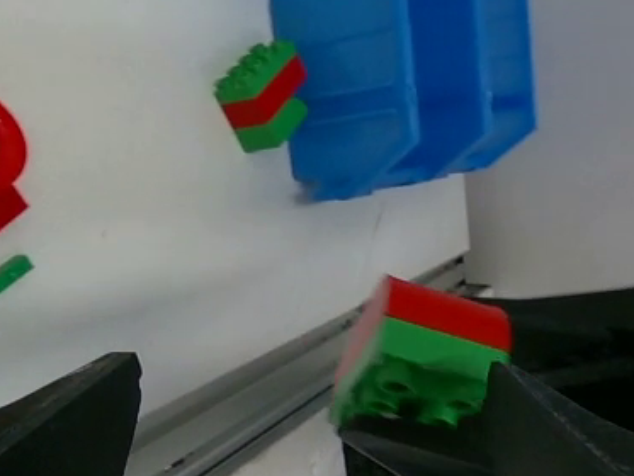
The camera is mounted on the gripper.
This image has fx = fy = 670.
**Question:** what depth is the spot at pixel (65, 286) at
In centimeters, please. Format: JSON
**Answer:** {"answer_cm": 35.3}

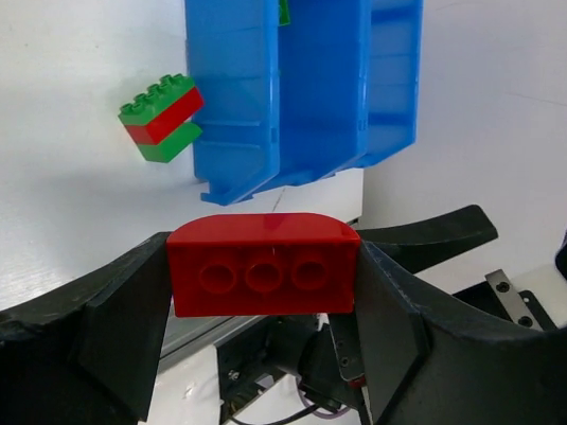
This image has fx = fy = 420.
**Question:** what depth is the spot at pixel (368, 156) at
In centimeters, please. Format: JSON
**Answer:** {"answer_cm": 59.1}

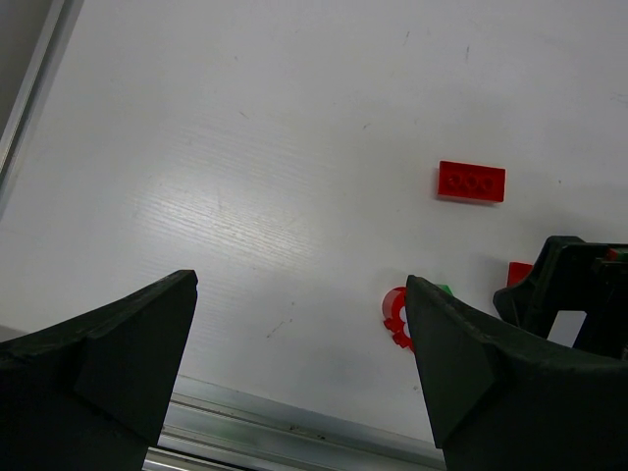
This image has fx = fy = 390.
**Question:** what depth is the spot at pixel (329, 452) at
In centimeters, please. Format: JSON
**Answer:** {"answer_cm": 34.8}

